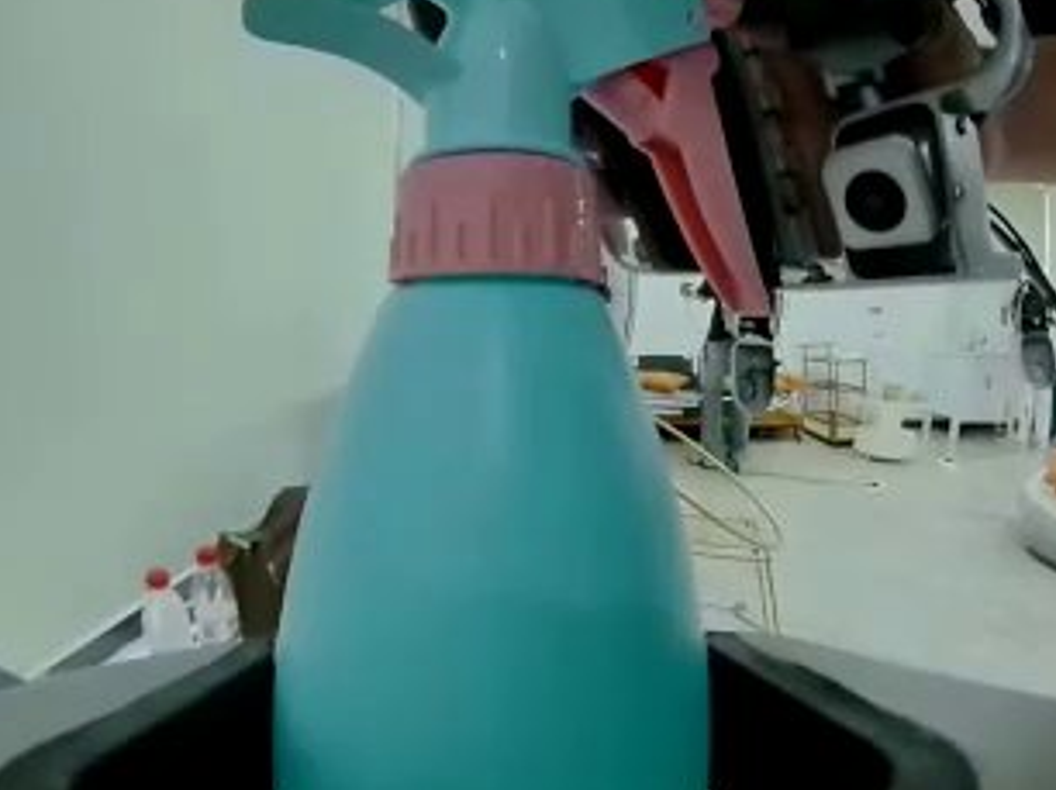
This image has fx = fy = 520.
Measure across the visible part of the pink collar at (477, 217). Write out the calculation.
Real span ≈ 3.8 cm
Endpoints: (399, 215), (603, 222)
Span in the image = √((603 - 399)² + (222 - 215)²) = 204 px
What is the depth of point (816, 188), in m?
0.129
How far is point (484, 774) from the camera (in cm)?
6.7
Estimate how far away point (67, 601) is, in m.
0.578
